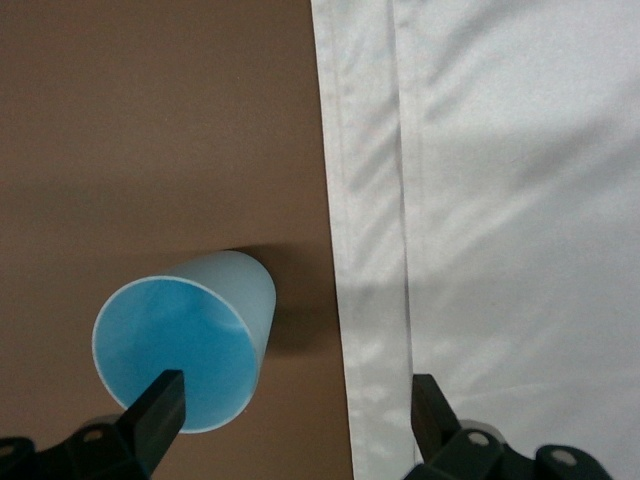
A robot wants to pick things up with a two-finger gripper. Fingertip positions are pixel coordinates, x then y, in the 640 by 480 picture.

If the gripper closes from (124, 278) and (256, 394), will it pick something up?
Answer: Yes

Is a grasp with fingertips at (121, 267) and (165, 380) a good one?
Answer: Yes

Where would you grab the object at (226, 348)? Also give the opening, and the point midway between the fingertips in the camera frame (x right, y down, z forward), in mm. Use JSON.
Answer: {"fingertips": [[130, 271], [265, 386]], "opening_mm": 90, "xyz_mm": [-63, 44, 196]}

